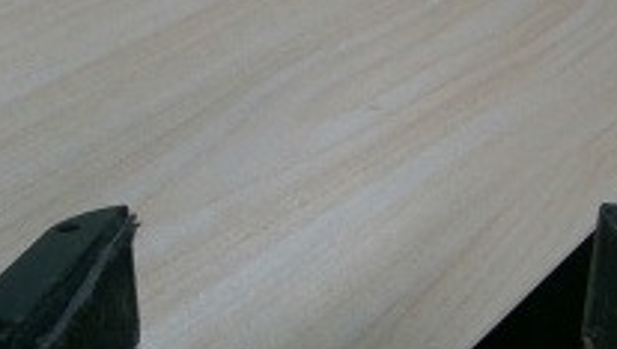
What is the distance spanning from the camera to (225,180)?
0.148m

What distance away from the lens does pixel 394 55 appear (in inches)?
6.96

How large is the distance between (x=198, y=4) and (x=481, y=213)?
92 mm

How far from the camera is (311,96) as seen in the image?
0.541ft

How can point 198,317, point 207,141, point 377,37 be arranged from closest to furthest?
1. point 198,317
2. point 207,141
3. point 377,37

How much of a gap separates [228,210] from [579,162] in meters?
0.092

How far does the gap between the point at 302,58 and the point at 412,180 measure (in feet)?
0.145

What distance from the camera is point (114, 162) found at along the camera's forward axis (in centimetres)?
14.6

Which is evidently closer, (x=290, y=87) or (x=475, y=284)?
(x=475, y=284)

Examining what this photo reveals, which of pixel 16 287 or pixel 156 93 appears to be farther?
pixel 156 93

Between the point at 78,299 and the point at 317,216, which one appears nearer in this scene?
the point at 78,299

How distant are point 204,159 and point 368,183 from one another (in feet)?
0.127

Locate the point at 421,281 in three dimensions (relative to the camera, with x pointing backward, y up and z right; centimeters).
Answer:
(-14.2, -2.4, 2.5)

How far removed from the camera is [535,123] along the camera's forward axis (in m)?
0.172

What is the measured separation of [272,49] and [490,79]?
0.197 feet

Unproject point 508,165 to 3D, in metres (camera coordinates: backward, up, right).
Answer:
(-0.163, 0.002, 0.050)

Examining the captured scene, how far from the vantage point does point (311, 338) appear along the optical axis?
0.131 m

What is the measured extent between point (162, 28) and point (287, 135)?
1.77 inches

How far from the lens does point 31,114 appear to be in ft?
0.490

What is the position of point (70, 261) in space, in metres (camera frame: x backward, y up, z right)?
(-0.077, -0.010, -0.028)

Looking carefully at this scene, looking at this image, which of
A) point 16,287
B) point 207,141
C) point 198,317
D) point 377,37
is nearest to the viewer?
point 16,287

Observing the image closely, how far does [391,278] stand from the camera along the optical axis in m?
0.141

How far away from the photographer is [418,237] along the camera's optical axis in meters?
0.148
